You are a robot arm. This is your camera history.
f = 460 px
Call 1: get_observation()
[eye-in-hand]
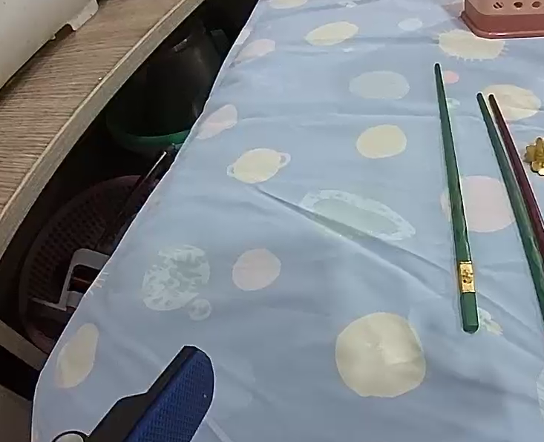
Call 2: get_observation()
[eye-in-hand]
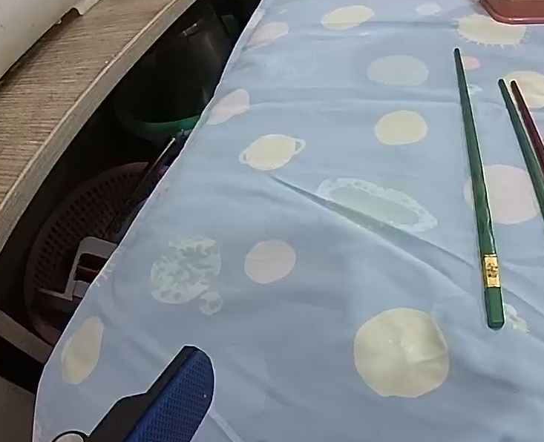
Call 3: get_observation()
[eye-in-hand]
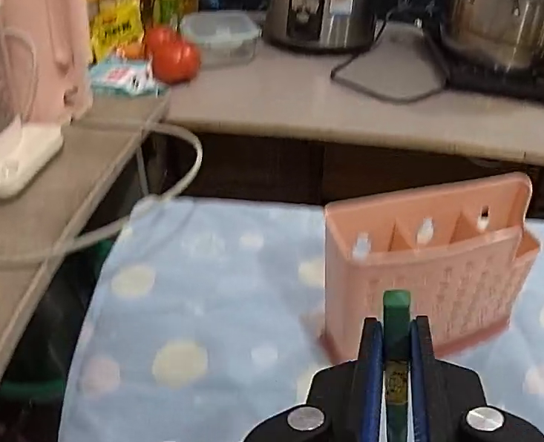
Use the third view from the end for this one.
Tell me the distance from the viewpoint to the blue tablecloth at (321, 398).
That's 21.3 cm.
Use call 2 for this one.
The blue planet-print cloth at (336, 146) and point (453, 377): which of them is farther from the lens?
The blue planet-print cloth at (336, 146), by depth.
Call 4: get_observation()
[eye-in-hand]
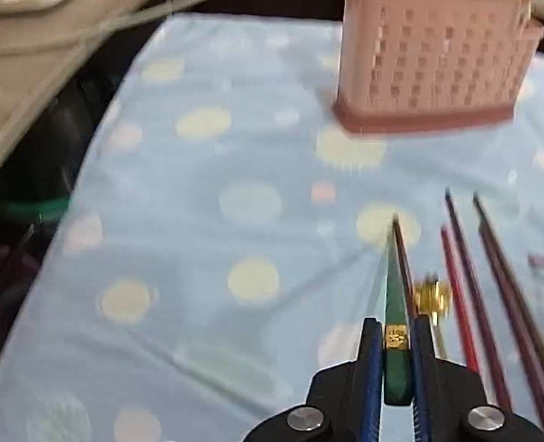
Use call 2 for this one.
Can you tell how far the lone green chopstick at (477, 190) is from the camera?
The depth is 24.6 cm.
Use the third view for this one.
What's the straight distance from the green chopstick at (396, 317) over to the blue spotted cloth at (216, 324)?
They're about 34.2 cm apart.
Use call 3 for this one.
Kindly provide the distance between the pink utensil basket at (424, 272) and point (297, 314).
Close to 16.5 cm.
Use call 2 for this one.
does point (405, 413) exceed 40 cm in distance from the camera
no
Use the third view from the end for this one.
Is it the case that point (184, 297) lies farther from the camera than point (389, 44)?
no
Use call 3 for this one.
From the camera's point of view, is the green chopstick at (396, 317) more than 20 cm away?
no
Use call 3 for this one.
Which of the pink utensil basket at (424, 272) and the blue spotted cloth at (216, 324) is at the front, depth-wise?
The pink utensil basket sits closer.
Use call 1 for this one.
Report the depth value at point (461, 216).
It's about 25.2 cm away.
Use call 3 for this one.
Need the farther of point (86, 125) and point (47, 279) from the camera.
Point (86, 125) is more distant.
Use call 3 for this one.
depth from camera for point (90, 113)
About 65.0 cm.
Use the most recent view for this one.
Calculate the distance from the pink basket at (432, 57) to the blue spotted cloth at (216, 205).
I'd say 21.4 cm.
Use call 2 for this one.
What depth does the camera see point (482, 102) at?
Somewhere near 29.1 cm.
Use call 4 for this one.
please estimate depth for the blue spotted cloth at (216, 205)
Approximately 35.2 cm.
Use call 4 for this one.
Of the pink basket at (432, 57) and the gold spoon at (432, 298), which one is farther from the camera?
My answer is the pink basket.
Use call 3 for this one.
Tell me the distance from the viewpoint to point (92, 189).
I'd say 50.6 cm.
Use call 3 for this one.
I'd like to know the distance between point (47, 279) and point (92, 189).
roughly 13.2 cm
